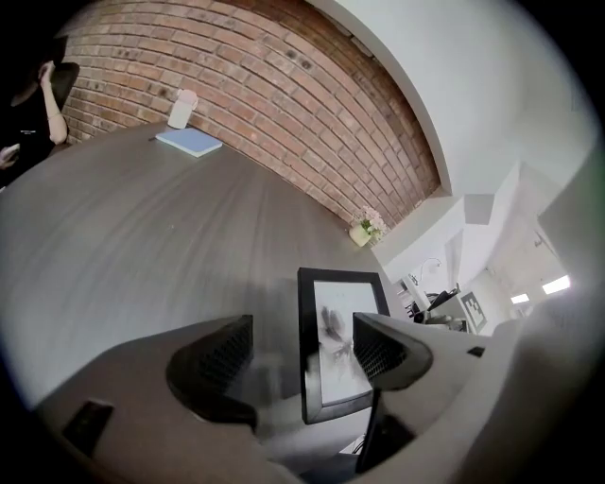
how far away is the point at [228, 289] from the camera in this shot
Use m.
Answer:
The point at [228, 289] sits about 0.160 metres away.
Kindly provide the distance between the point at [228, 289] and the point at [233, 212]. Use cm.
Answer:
Looks like 16.1 centimetres.
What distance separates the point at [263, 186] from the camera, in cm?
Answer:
42.9 centimetres or so.
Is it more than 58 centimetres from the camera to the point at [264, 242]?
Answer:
no
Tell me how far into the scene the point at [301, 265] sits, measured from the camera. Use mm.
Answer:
Approximately 289 millimetres.
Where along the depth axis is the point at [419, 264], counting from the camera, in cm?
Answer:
I'd say 104.2 centimetres.
